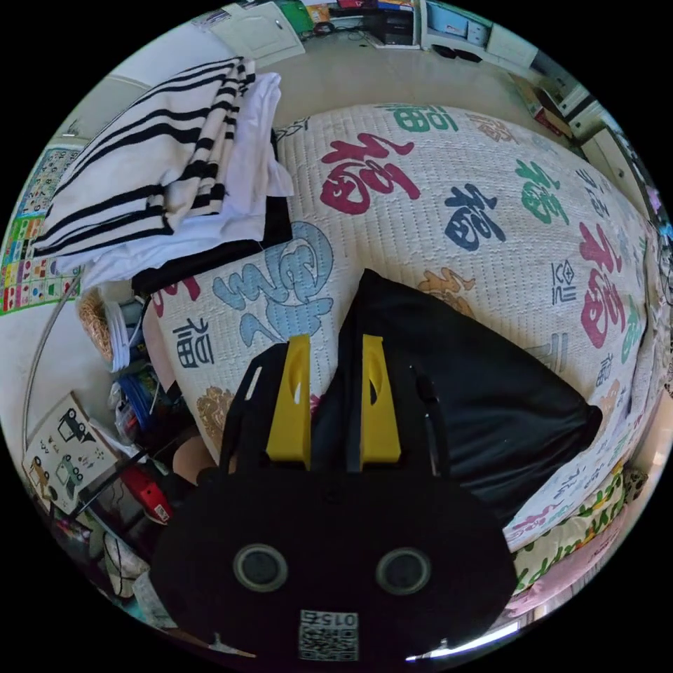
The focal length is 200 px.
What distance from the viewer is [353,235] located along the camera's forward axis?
178mm

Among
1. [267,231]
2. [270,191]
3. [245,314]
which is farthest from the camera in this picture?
[245,314]

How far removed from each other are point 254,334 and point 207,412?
175mm

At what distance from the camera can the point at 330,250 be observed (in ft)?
0.611

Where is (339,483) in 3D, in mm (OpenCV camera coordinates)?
(1, 40, 46)

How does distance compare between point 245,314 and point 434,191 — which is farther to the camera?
point 245,314

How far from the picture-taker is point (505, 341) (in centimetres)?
16.2

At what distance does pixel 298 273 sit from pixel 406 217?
0.406 feet

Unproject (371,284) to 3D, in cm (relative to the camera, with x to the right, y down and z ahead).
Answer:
(3.3, -5.3, 18.1)

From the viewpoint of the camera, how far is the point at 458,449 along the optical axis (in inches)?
7.63

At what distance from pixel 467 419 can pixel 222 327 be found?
0.316 metres

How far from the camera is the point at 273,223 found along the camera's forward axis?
0.570 feet

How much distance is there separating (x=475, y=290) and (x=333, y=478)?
0.198 m

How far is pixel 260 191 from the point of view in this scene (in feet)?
0.383

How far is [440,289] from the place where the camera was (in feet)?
0.555

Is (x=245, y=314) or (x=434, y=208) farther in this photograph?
(x=245, y=314)

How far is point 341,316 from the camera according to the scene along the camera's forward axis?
0.647ft

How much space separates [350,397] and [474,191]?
26.2 cm

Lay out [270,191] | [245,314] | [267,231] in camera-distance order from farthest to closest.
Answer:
[245,314] > [267,231] > [270,191]

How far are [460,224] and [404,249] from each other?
0.067m

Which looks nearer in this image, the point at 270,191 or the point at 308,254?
the point at 270,191

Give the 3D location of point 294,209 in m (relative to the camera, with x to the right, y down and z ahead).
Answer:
(-0.047, -0.140, 0.183)

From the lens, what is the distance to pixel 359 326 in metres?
0.190
